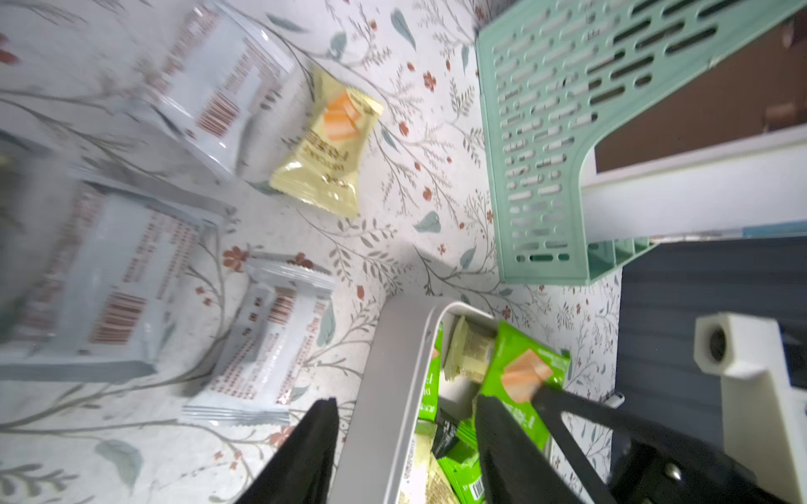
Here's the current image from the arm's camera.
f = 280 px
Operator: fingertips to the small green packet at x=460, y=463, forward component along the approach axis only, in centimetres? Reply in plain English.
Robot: The axial distance from the jaws to the small green packet at x=460, y=463 is 6.0 centimetres.
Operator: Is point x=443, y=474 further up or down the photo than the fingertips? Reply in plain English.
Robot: In the photo, point x=443, y=474 appears further down.
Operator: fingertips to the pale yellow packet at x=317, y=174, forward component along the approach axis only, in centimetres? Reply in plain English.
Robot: The axial distance from the jaws to the pale yellow packet at x=317, y=174 is 11.2 centimetres.
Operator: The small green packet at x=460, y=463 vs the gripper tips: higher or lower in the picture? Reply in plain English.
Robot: The small green packet at x=460, y=463 is lower in the picture.
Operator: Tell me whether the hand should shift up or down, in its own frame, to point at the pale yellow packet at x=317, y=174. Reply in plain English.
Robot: In the gripper's own frame, the vertical direction toward the pale yellow packet at x=317, y=174 is up.
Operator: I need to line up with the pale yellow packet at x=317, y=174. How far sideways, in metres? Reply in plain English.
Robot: The lateral shift required before the jaws line up with the pale yellow packet at x=317, y=174 is 0.052 metres left.
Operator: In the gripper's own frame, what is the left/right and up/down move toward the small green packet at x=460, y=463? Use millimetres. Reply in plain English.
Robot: The alignment correction needed for the small green packet at x=460, y=463 in the gripper frame is 44 millimetres right and 141 millimetres down.
